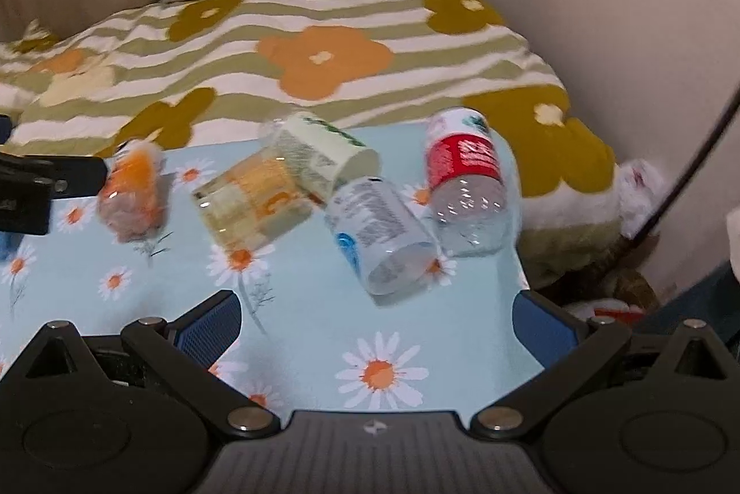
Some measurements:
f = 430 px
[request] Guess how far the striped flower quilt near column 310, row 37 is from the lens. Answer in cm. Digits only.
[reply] 94.6
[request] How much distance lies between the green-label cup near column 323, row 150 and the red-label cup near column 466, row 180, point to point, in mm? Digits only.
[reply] 121
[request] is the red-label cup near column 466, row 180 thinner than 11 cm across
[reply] yes
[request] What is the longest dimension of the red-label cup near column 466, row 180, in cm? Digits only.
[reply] 13.4
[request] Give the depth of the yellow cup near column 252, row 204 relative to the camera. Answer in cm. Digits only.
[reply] 34.0
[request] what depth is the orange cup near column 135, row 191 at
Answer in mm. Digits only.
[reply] 353
